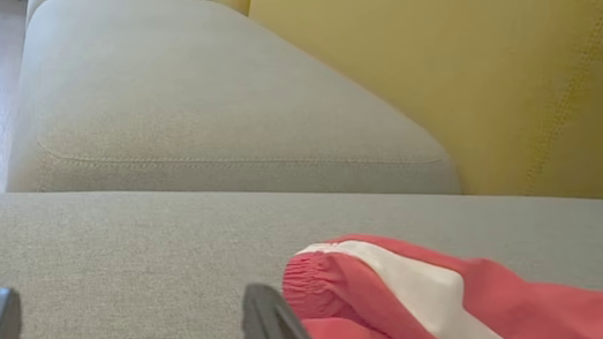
Q: Depth reading at the spot at pixel 14,166, in millimetres?
A: 632 mm.
Q: Depth reading at the spot at pixel 143,205, in millimetres?
A: 434 mm.
Q: Estimate how far from the lens the spot at pixel 539,50 is. I need it in millimetres.
A: 770 mm.
Q: At what distance from the camera does the spot at pixel 545,6 appear, in millimetres?
A: 768 mm.
Q: I'd like to know the distance between the spot at pixel 545,6 and the spot at pixel 555,0. I need it in millimetres.
A: 11 mm.
Q: Estimate depth: the spot at pixel 367,221. I need it in millimetres.
A: 469 mm.
Q: Length of the straight line joining the spot at pixel 539,50 and the spot at pixel 14,166, in millimetres?
A: 629 mm.
Q: Which of the spot at pixel 153,34 or the spot at pixel 555,0 is the shorter distance from the camera?
A: The spot at pixel 555,0.
